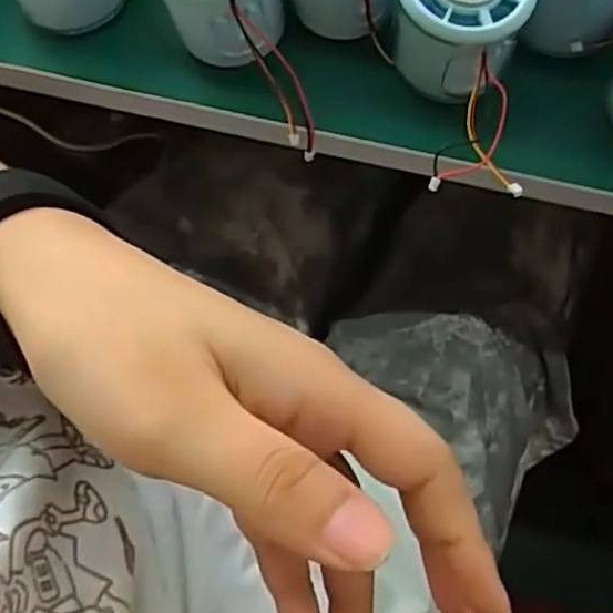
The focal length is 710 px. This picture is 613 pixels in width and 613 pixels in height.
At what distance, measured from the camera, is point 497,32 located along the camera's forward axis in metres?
0.265

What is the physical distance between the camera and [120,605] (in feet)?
0.836

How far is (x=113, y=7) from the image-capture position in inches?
13.97

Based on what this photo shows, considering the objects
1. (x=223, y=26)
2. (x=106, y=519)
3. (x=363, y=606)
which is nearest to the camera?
(x=363, y=606)

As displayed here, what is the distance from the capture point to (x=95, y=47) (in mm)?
350

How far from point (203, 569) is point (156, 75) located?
0.225 metres

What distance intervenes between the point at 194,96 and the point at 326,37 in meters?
0.070

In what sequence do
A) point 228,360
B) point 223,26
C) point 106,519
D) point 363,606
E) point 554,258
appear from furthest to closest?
point 554,258
point 223,26
point 106,519
point 363,606
point 228,360

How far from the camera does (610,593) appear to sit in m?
0.898

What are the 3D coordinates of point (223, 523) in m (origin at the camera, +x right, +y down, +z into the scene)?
(-0.037, 0.099, 0.337)

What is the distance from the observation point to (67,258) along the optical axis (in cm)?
19.7

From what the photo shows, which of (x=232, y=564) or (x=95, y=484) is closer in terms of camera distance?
(x=95, y=484)

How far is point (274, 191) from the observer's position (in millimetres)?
533

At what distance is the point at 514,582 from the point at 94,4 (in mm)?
889

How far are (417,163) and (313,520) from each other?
21.5cm

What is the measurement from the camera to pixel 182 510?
0.336 m

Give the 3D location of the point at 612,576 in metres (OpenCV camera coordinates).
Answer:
(0.399, 0.352, 0.897)

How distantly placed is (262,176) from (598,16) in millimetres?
286

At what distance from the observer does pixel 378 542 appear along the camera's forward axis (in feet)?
0.507

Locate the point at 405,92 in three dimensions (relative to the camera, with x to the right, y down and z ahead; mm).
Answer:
(46, -100, 324)

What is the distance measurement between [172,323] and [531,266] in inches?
14.11

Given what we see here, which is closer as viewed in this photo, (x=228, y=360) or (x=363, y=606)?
(x=228, y=360)

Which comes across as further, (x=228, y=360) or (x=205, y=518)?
(x=205, y=518)
